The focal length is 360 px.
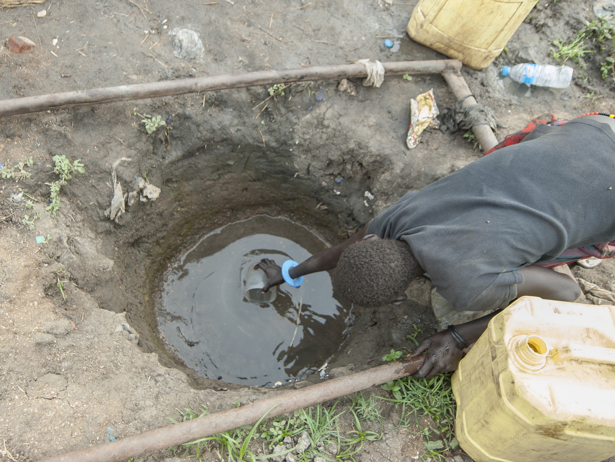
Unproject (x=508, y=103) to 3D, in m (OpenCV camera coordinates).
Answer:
(1.59, -1.01, 2.86)

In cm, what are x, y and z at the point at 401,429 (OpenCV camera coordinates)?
(46, 96, 175)

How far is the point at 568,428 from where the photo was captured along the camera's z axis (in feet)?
3.90

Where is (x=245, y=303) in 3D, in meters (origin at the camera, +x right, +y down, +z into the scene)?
(-0.49, 0.57, 2.91)

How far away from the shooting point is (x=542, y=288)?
1743 millimetres

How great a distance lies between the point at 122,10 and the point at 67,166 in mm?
1259

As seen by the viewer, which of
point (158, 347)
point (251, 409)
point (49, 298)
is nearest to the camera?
point (251, 409)

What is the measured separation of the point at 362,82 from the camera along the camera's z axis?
8.70 feet

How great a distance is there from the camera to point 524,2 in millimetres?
2319

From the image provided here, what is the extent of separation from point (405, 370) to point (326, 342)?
120 centimetres

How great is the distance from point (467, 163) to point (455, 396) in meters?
1.60

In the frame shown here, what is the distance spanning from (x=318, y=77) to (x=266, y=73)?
0.35m

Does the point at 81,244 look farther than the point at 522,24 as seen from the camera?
No

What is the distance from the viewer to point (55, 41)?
2443 mm

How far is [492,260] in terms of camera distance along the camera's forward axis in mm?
1436

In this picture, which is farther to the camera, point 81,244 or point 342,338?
point 342,338

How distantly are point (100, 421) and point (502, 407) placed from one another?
1.68 meters

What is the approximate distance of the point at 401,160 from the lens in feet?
8.61

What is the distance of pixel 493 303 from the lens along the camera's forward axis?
5.08 feet

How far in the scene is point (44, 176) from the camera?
7.09ft

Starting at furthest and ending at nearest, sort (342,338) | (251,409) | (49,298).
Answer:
(342,338)
(49,298)
(251,409)

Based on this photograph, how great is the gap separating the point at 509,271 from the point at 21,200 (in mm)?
2535
